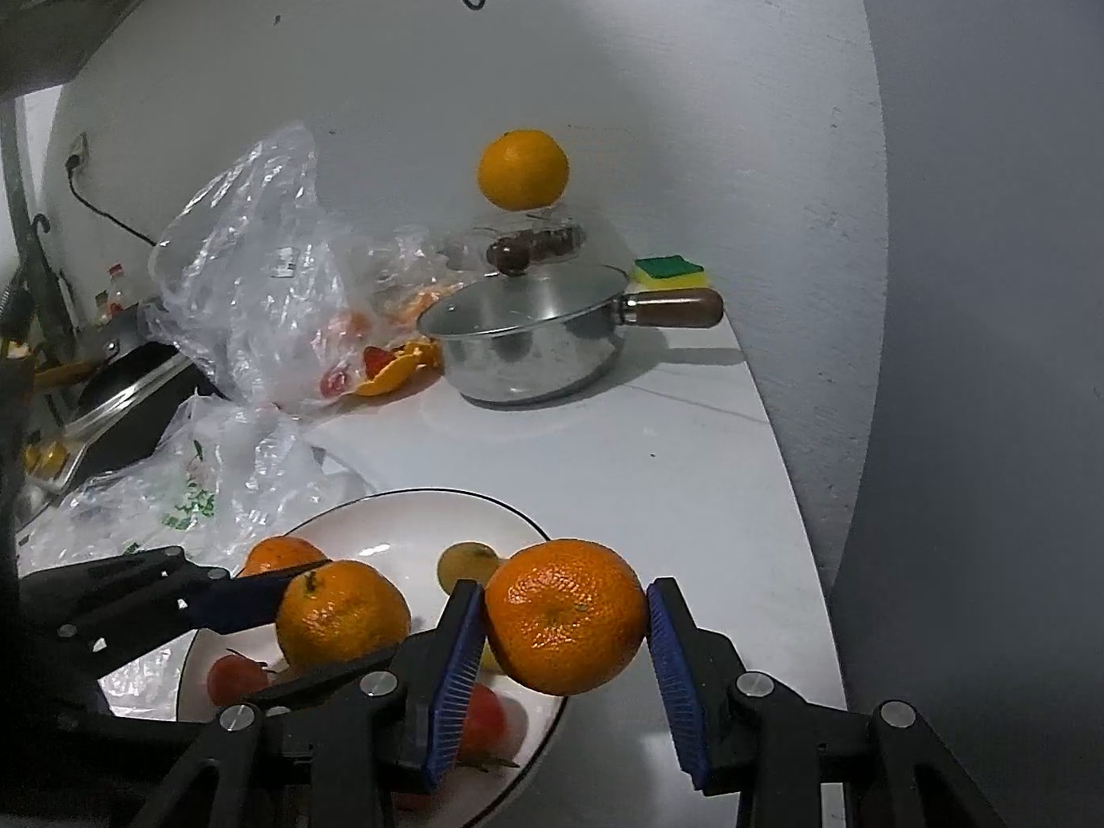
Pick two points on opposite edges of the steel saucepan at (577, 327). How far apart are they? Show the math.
Actual span ≈ 20.0 cm
Opposite edges: (442, 351), (722, 302)
Apparent span = sqrt((722 - 442)^2 + (351 - 302)^2) = 284 px
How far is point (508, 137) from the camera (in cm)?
41.9
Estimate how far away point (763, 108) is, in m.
0.434
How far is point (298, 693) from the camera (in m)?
0.102
